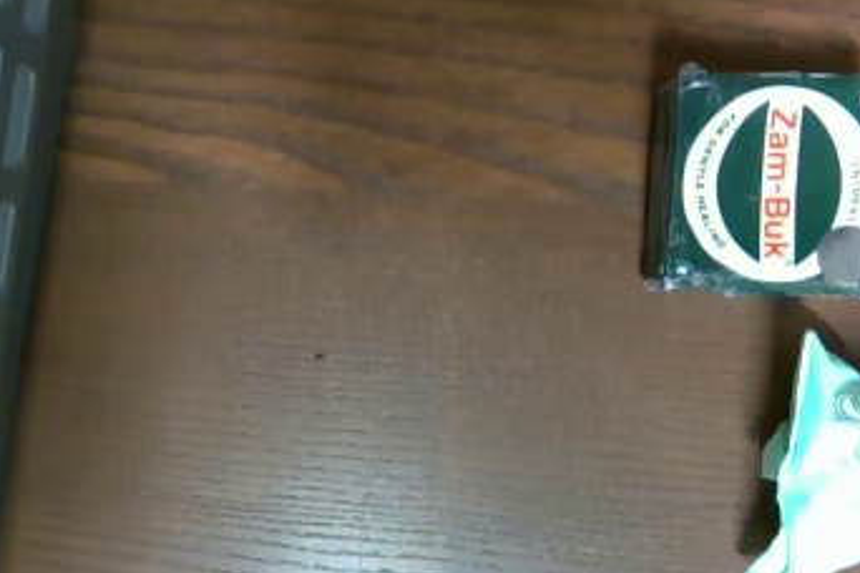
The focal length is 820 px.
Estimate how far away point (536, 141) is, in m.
0.260
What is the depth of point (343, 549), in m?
0.278
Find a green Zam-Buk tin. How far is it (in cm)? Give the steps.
Pixel: (770, 167)
Endpoints: (764, 292), (775, 73)
Apparent size = √((775 − 764)² + (292 − 73)²) = 219 px
Actual size ≈ 6.2 cm
Distance = focal length × actual size / apparent size = 820 × 6.2 / 219 = 23.2 cm
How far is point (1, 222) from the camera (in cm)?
23.2
